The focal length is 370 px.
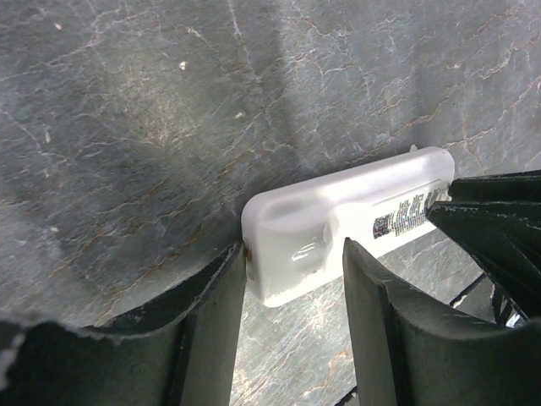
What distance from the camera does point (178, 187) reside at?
0.131 m

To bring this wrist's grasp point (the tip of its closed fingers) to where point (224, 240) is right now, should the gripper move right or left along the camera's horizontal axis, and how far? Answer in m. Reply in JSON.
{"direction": "left", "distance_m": 0.028}

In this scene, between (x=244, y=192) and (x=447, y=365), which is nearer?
(x=447, y=365)

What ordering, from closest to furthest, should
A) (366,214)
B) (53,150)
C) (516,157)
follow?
(53,150) → (366,214) → (516,157)

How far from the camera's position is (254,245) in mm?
139

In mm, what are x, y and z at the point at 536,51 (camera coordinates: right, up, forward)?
(194, 111, 249)

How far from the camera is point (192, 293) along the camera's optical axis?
92mm

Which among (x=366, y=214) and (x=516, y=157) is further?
(x=516, y=157)

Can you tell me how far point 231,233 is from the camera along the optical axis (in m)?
0.149

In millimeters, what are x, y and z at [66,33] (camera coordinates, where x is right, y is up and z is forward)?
(-54, 45, 101)

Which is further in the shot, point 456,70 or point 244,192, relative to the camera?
point 456,70

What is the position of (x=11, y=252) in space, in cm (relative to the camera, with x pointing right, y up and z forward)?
(-7.4, -1.4, 10.9)

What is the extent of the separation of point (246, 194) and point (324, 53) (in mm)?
66

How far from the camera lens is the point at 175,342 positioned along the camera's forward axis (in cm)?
6.2

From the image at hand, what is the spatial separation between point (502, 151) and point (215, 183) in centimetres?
23.7

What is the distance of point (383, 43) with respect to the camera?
164mm

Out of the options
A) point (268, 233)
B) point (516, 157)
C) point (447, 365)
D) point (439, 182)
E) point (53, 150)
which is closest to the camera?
point (447, 365)

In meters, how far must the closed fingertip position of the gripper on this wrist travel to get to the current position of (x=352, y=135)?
0.063

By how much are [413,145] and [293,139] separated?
85 millimetres

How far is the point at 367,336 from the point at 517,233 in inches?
3.61

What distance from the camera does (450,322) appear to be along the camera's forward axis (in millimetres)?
67

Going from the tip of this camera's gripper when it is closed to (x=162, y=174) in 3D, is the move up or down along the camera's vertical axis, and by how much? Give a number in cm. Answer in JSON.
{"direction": "up", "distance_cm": 2.9}

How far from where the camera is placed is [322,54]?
14.7cm

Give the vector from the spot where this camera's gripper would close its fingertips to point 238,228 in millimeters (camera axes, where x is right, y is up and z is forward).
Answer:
(-22, 9, 2)

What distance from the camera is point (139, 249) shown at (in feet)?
0.426

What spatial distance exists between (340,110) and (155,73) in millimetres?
81

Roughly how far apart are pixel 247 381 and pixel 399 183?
122mm
